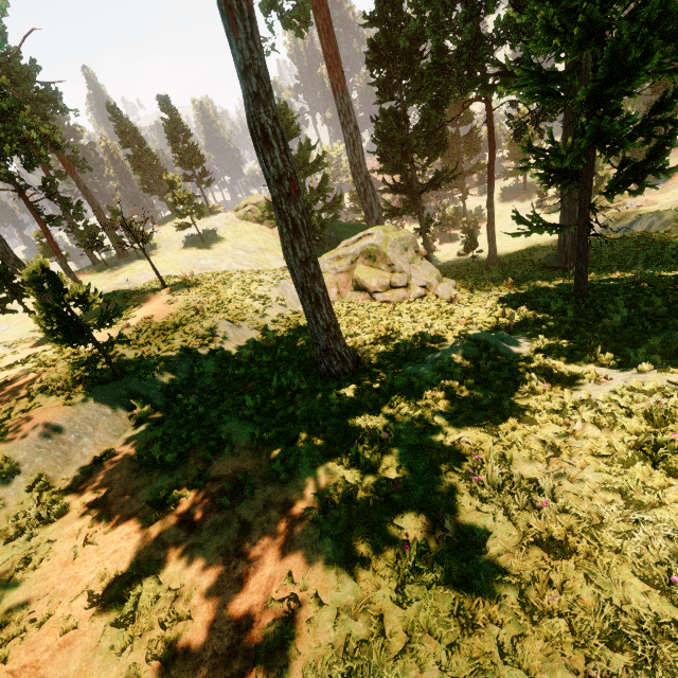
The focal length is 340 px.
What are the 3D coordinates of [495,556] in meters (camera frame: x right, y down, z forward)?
(1.81, 2.52, 3.92)

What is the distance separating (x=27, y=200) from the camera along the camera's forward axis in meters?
26.2

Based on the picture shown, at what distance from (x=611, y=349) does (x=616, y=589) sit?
7719 millimetres

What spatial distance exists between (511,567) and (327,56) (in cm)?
3069

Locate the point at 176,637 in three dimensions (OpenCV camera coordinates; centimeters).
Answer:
(-197, 362, 411)

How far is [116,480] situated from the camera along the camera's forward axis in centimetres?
720

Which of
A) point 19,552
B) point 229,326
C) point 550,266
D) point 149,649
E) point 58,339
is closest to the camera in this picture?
point 149,649

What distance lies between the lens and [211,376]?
11.0 meters

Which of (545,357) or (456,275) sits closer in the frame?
(545,357)

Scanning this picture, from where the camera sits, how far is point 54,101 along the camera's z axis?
1483 inches

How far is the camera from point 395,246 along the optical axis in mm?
17938

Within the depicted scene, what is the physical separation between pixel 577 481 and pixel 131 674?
5.96 m

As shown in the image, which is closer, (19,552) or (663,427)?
(663,427)

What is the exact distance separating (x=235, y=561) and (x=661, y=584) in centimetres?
490

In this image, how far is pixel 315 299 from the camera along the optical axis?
26.9 ft

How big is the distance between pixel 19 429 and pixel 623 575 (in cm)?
1164

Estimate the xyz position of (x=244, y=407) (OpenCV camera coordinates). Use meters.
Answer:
(-2.35, 1.69, 8.41)

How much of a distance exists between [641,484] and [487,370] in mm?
3993

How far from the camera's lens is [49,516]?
21.6ft

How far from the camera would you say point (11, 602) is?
5.13 m

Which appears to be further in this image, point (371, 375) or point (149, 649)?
point (371, 375)

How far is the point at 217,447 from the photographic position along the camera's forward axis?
735 cm

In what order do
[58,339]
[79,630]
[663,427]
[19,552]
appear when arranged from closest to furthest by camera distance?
1. [79,630]
2. [663,427]
3. [19,552]
4. [58,339]
